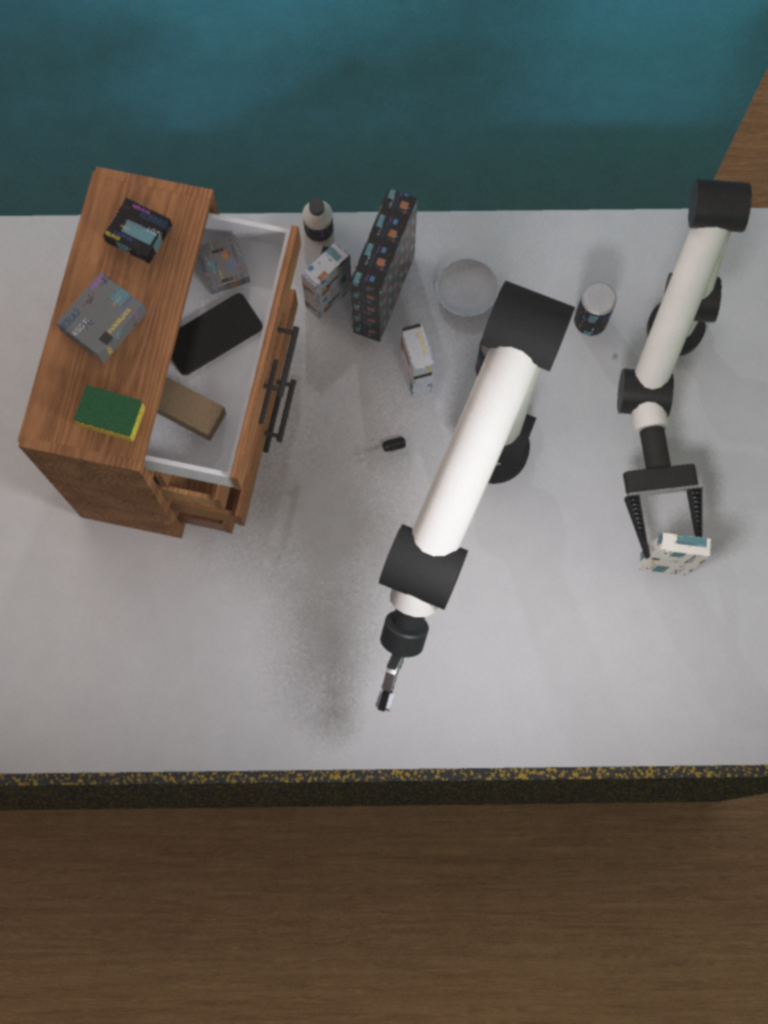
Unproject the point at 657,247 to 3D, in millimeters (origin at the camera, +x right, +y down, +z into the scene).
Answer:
(542, -524, 2928)

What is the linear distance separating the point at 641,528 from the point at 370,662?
0.554 metres

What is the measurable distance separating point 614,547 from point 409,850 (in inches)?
45.39

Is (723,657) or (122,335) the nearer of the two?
(122,335)

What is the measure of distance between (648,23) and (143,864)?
222.2cm

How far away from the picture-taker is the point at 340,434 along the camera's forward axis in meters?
2.839

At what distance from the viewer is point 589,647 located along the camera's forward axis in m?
2.745

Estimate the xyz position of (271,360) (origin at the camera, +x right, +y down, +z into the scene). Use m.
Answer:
(-0.185, -0.249, 2.430)

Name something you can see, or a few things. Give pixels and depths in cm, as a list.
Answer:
- sponge (109, 413): 229.4 cm

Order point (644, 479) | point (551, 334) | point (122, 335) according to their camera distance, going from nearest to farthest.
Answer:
1. point (551, 334)
2. point (122, 335)
3. point (644, 479)

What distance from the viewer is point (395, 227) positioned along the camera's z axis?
265.2 centimetres

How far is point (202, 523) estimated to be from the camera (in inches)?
108.22

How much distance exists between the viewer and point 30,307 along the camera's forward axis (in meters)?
2.899

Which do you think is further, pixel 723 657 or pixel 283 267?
pixel 723 657

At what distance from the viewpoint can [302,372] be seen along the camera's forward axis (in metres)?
2.868

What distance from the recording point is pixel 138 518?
2.689 meters

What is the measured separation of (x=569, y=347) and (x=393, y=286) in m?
0.372

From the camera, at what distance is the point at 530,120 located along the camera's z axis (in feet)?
10.779
